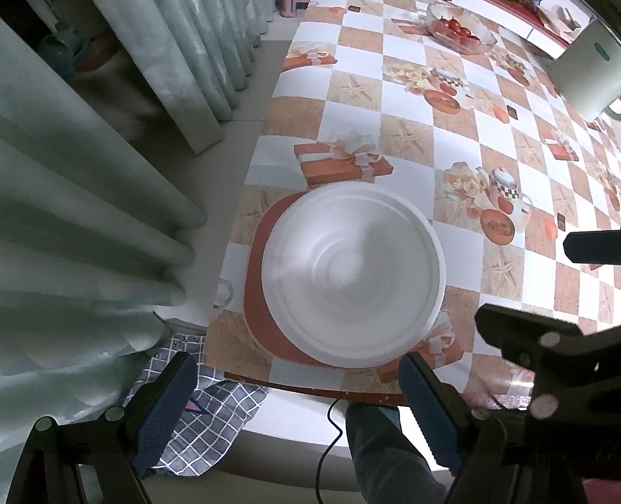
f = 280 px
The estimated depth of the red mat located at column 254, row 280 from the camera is 0.237 m.
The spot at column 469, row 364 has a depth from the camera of 0.239 m.
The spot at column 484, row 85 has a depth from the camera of 0.318 m.
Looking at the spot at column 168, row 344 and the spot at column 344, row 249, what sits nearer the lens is the spot at column 344, row 249.
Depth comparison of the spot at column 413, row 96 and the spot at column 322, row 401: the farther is the spot at column 322, row 401.
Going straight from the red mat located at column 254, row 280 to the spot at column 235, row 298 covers 0.034 m.
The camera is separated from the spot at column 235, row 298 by 0.254 m.
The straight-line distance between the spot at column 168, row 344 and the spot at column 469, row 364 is 0.709 m.
